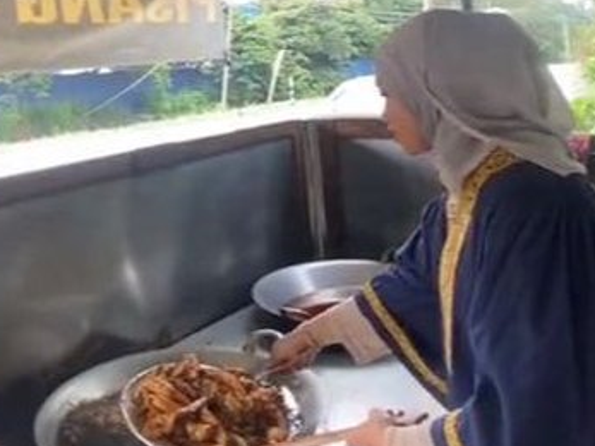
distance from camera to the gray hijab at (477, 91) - 187 centimetres
